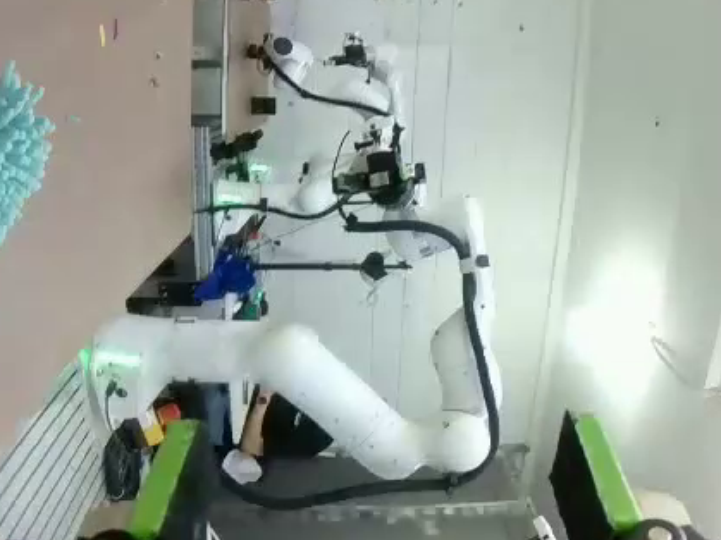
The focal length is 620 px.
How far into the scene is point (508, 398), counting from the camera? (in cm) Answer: 405.3 cm
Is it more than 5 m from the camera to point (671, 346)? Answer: no
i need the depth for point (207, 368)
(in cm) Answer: 102.6 cm
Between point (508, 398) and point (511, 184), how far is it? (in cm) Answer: 144.5 cm
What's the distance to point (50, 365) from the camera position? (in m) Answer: 0.563 m
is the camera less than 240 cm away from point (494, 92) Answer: no
